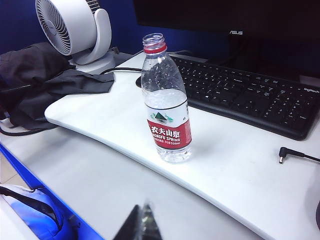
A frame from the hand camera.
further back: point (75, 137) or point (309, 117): Point (75, 137)
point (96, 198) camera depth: 0.432 m
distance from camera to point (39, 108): 0.646 m
